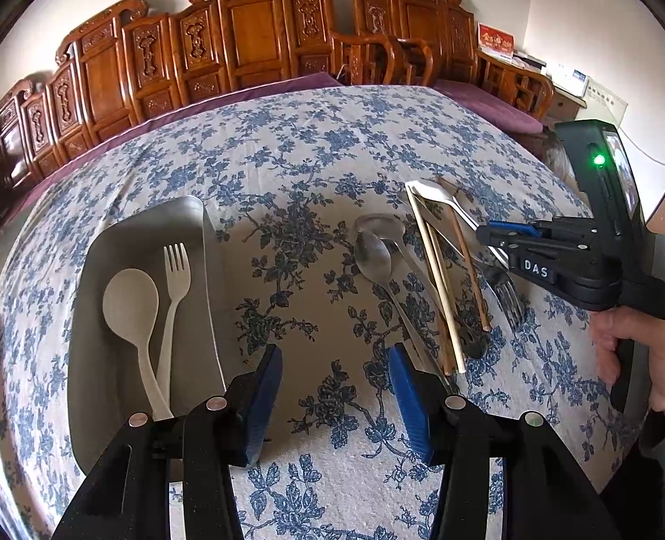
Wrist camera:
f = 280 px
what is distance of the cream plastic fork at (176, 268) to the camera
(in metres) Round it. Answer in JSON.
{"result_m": 0.21}
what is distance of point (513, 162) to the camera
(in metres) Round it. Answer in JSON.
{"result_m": 0.35}
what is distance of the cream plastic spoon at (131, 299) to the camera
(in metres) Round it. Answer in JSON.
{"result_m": 0.17}
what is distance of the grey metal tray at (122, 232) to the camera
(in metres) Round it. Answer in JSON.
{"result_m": 0.19}
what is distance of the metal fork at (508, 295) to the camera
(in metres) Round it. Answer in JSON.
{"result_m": 0.20}
